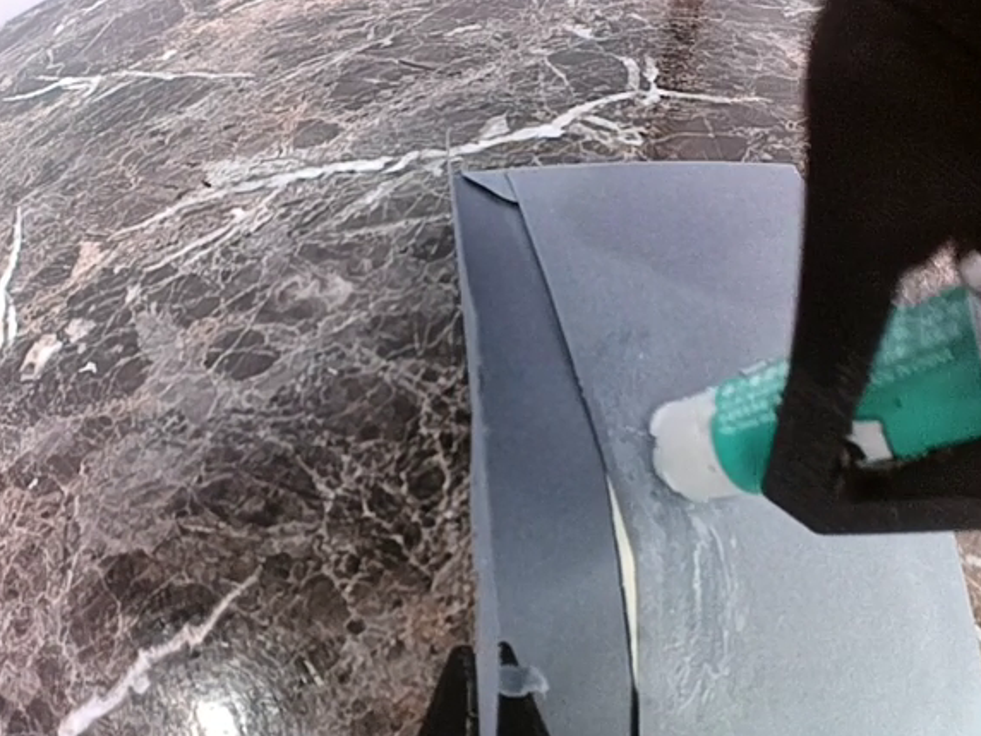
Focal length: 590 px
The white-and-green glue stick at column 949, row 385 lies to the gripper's right.
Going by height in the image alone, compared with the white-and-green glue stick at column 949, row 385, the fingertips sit lower.
